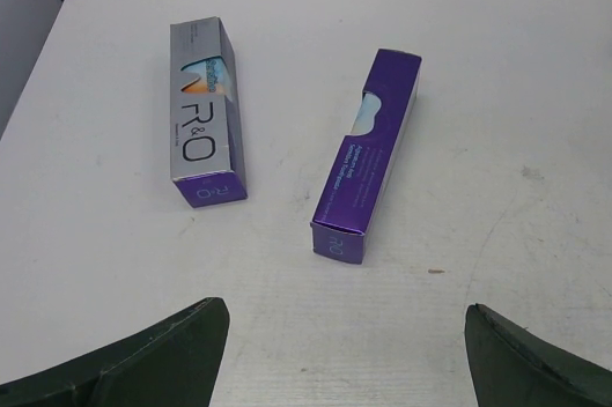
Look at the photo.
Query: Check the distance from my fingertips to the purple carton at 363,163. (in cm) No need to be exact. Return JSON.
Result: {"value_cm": 21}
